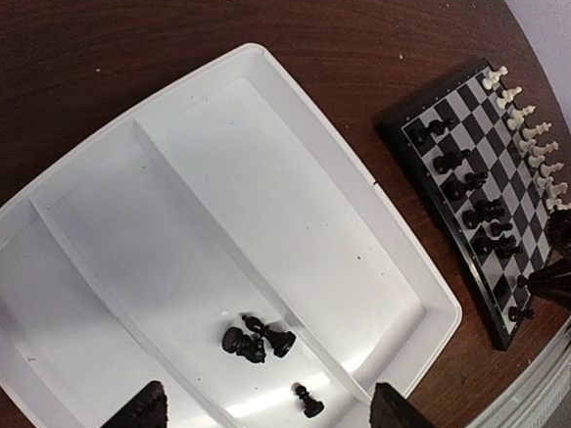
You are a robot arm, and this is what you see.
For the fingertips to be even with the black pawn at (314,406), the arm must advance 7.7cm.
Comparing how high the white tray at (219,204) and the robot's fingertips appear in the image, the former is higher.
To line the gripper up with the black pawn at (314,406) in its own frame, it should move 3.2cm to the right and 11.2cm down.
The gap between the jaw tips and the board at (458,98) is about 37.2cm.
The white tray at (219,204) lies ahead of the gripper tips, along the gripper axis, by 14.9cm.
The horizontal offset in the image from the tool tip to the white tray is 3.5cm to the left.
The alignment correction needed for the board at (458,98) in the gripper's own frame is 21.6cm to the right and 9.6cm up.
